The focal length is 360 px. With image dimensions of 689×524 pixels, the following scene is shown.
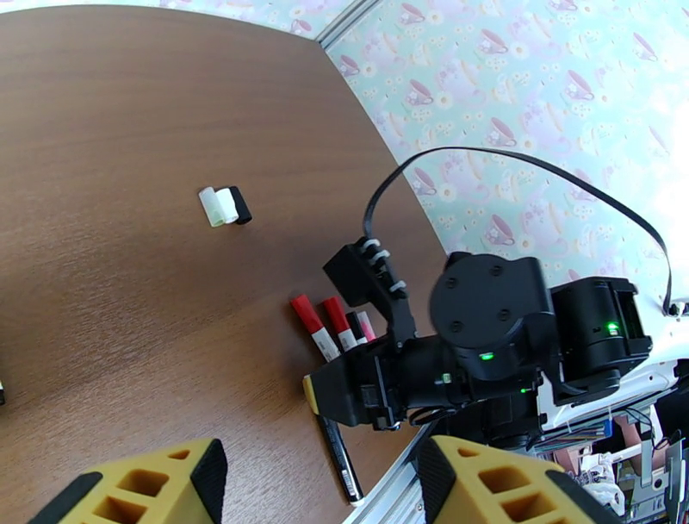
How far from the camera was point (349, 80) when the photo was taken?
74.9cm

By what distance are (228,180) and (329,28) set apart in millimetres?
585

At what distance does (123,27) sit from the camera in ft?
1.073

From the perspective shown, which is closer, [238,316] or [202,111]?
[238,316]

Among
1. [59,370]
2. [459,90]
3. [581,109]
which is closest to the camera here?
[59,370]

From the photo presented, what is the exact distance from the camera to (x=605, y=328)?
0.537ft

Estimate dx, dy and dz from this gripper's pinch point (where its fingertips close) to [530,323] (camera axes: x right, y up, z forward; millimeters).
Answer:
(107, 21, 81)

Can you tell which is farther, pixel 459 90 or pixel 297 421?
pixel 459 90

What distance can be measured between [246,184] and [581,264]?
59.8 centimetres

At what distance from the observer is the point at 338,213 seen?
46.7 centimetres

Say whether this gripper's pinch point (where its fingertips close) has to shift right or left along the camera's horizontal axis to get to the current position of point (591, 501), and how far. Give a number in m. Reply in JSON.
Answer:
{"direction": "right", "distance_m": 0.052}

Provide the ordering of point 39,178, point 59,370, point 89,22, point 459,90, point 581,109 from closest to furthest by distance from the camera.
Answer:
point 59,370
point 39,178
point 89,22
point 581,109
point 459,90

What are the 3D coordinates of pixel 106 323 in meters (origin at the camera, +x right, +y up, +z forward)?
(-0.161, -0.037, 0.227)

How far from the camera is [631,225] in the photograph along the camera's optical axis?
474 millimetres

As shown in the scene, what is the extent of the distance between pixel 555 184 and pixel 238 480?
668 mm

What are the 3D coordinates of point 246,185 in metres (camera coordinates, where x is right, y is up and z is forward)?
(-0.086, 0.094, 0.376)

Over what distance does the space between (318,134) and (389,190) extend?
0.156m

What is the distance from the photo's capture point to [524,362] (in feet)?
0.596

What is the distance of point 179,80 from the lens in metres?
0.362

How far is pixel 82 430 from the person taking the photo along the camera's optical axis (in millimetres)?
183

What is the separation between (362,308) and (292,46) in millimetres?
504

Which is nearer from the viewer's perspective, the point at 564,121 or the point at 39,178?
the point at 39,178

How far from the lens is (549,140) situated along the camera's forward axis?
1.772ft

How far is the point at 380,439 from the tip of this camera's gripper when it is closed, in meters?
0.310

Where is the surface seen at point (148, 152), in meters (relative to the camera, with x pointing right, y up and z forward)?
(-0.172, 0.115, 0.304)

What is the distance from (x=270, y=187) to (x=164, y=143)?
0.131 meters

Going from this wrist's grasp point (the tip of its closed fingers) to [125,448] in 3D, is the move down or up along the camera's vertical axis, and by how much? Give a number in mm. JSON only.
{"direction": "down", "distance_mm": 73}
